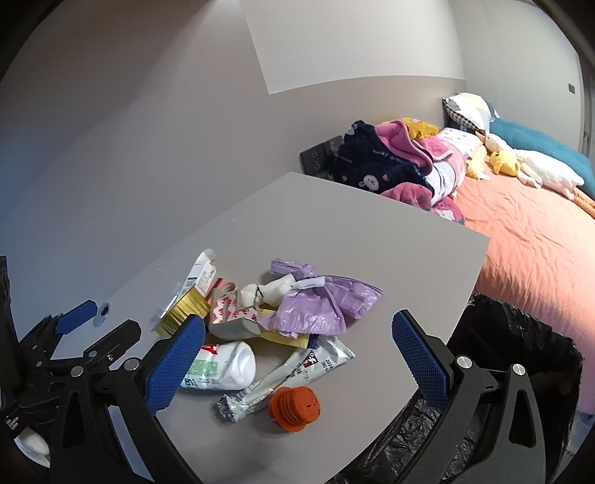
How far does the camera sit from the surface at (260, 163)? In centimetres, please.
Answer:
Somewhere near 51.9 centimetres.
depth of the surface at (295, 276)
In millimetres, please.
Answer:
Its depth is about 285 millimetres.
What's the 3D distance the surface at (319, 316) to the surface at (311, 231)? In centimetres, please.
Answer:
It comes to 18.5 centimetres.
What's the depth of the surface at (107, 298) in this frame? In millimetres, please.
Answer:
It's roughly 374 millimetres from the lens.
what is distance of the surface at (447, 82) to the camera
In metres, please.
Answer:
1.089 metres.
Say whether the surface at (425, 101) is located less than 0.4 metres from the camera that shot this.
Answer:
no
